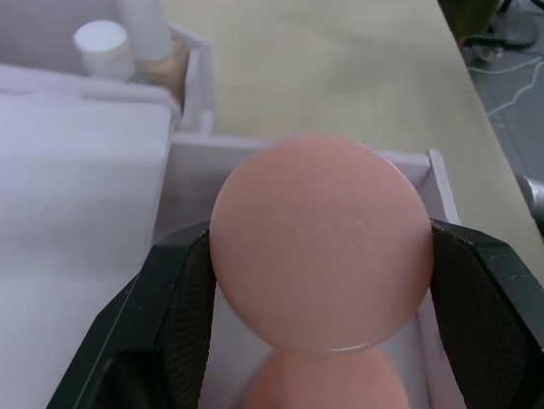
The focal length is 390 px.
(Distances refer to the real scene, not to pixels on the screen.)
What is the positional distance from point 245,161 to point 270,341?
43 mm

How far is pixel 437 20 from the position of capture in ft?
1.377

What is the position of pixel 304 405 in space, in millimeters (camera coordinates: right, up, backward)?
(9, -57, -109)

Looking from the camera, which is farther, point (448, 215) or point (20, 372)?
point (448, 215)

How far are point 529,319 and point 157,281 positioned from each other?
6.1cm

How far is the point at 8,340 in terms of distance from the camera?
0.330 ft

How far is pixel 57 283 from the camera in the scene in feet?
0.360

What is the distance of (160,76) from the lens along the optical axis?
0.222 m

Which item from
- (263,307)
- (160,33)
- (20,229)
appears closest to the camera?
(263,307)

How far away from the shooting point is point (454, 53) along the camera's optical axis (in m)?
0.385

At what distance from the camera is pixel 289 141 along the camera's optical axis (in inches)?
3.84

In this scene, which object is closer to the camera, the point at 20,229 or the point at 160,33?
the point at 20,229

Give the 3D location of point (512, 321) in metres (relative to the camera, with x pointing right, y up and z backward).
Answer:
(0.038, -0.019, -0.059)

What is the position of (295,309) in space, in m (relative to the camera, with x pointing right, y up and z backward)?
(0.005, -0.023, -0.086)

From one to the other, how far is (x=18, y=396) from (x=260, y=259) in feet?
0.220

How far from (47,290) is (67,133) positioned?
0.205 feet

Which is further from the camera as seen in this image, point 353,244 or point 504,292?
point 353,244

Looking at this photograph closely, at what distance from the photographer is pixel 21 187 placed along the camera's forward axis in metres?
0.129

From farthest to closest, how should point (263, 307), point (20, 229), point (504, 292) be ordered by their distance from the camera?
point (20, 229), point (263, 307), point (504, 292)

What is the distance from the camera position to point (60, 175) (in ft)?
0.436

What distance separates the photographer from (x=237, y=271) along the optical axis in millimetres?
88

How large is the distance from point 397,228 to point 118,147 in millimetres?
103

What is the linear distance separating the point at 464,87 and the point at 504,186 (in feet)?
0.381
